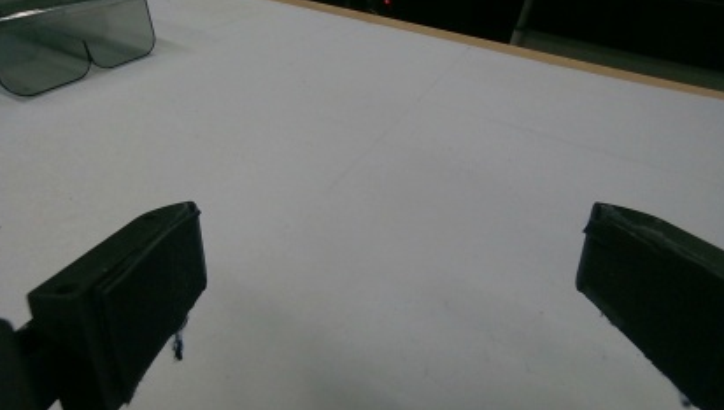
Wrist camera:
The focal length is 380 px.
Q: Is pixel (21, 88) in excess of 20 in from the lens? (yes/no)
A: no
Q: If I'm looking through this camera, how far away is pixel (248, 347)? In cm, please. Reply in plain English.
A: Along the camera's viewing axis, pixel (248, 347) is 13.4 cm out.
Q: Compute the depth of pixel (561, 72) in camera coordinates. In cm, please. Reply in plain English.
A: From where the picture was taken, pixel (561, 72) is about 36.1 cm away.
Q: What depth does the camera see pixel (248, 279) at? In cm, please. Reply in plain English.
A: The distance from the camera to pixel (248, 279) is 15.6 cm.
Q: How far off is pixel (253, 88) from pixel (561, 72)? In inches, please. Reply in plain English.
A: From pixel (561, 72) to pixel (253, 88) it is 11.2 in.
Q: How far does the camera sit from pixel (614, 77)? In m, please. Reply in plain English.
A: Measured from the camera, pixel (614, 77) is 0.366 m away.
